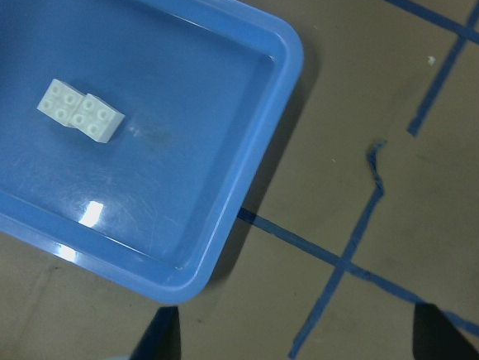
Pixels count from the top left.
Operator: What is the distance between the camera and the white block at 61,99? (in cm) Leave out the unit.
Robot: 34.4
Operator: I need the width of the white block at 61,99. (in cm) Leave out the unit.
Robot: 3.2
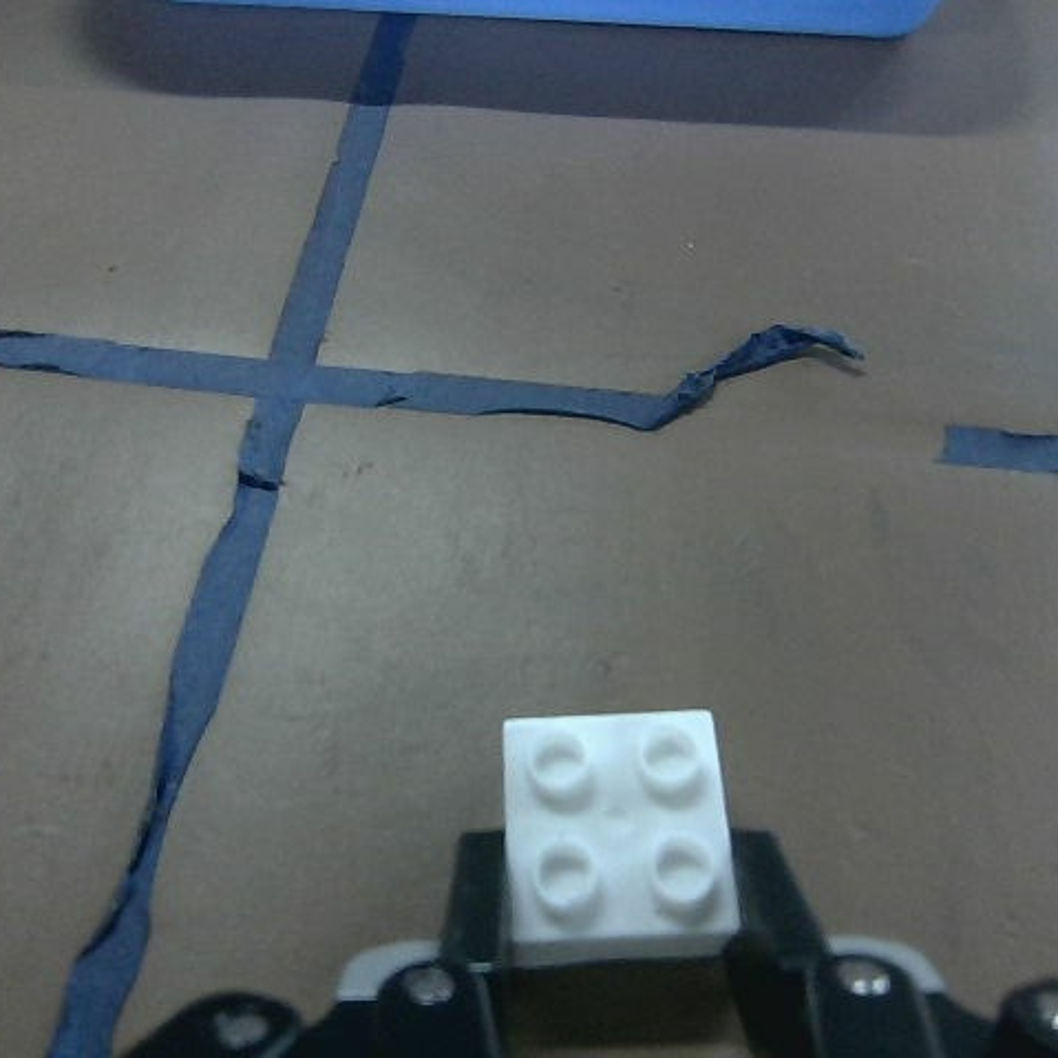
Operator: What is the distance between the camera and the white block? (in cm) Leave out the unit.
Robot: 14.2
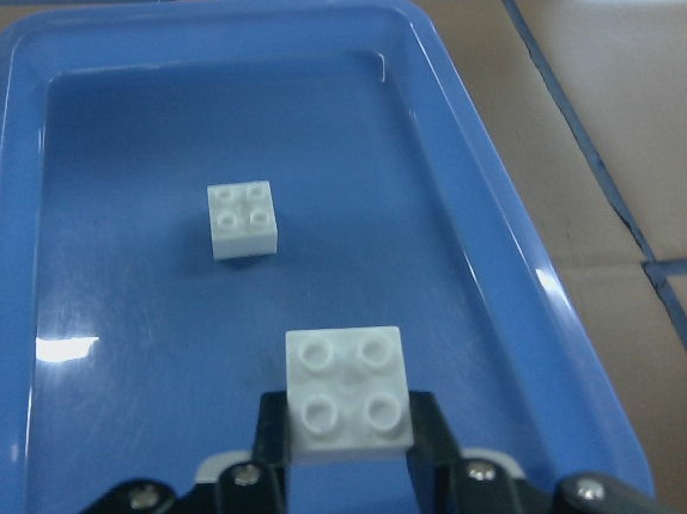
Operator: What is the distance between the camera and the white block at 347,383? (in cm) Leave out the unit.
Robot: 14.3
